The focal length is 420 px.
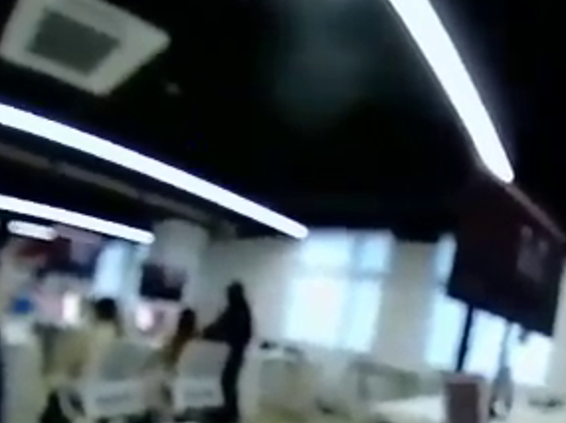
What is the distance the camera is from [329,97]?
3.112m

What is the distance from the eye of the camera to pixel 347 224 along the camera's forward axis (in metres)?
5.237

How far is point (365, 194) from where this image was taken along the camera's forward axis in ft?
15.586

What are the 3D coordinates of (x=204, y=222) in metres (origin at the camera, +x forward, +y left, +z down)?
(6.441, 1.217, 0.117)

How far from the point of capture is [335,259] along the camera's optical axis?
512.9cm

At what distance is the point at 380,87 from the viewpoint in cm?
283.8

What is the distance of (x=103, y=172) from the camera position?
5142 mm

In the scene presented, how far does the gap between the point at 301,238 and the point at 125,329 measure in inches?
125.33

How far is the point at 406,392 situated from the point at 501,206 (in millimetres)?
3476

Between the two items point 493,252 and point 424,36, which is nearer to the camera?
point 493,252

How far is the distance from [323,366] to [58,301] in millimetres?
2979

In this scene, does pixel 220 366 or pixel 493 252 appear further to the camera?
pixel 220 366

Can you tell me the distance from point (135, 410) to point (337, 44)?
8.842 feet

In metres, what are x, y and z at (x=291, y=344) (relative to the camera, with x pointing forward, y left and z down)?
(4.900, -0.089, 1.619)

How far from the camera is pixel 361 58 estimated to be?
8.534 ft

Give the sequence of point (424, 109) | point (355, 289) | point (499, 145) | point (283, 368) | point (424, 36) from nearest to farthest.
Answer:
point (424, 36) < point (499, 145) < point (424, 109) < point (283, 368) < point (355, 289)

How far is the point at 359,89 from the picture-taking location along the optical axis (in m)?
2.925

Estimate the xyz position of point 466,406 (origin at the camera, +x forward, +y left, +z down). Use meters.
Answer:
(0.901, -0.465, 0.493)

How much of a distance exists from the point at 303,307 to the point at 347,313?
0.618 meters

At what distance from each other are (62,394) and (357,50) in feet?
9.523

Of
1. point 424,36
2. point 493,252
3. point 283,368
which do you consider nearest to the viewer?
point 493,252

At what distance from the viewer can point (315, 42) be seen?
2.543 m

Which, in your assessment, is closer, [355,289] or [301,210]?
[355,289]
